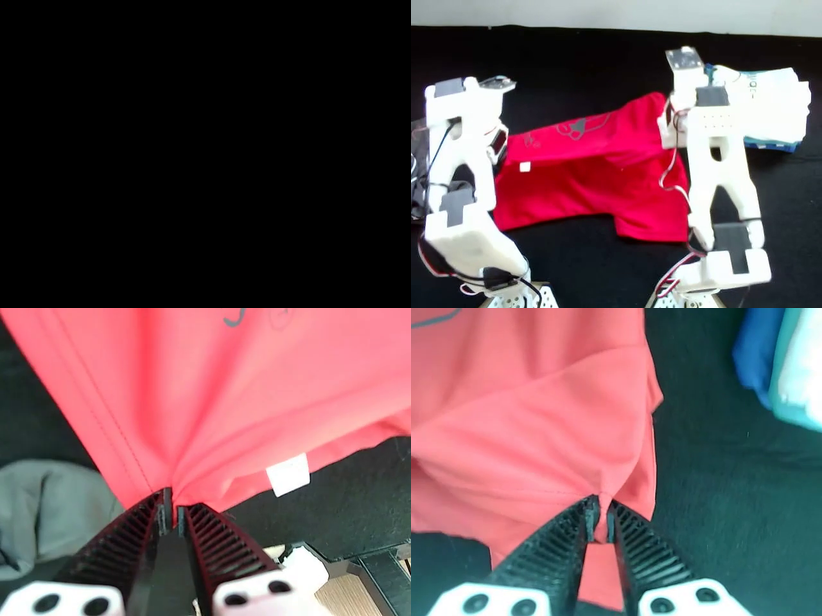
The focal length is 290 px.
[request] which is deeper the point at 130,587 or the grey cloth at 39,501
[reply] The grey cloth at 39,501
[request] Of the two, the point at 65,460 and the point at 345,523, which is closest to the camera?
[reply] The point at 65,460
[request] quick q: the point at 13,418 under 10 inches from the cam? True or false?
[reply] True
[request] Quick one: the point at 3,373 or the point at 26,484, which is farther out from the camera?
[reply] The point at 26,484
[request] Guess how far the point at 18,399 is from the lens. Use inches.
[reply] 6.1 inches
